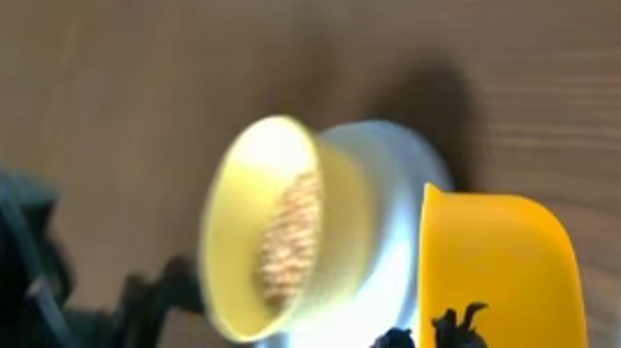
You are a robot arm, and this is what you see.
[request] which one is more distant the spot at 35,309 or the spot at 10,31
[reply] The spot at 10,31
[request] How far does the spot at 334,270 lie from the point of view of this shot? Give it in metres.
[reply] 0.377 m
[request] So how much further back is the spot at 61,302 than the spot at 364,251, then? Give it in metres.
[reply] 0.066 m
[request] Between the spot at 230,70 and the spot at 337,66, which is nearer the lens?
[reply] The spot at 337,66
[request] The spot at 35,309 and the spot at 10,31: distance? Give it in metres.
[reply] 0.725 m
[request] If you stretched a string from the spot at 230,70 straight to the spot at 61,302, how long would it be? Give it in metres.
[reply] 0.280 m
